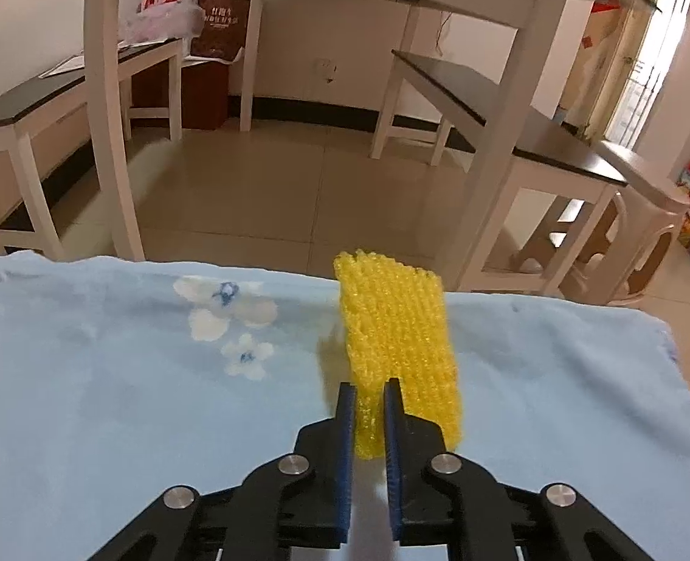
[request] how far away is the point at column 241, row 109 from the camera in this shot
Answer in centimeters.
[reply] 145.3 cm.
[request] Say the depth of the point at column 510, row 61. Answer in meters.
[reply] 0.425 m.
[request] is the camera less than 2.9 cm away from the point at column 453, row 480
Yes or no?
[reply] No.
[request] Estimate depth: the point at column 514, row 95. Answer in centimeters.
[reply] 43.9 cm.
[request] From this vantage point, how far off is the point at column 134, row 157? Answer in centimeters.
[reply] 125.6 cm.
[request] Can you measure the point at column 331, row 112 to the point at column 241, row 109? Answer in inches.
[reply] 16.3 in.
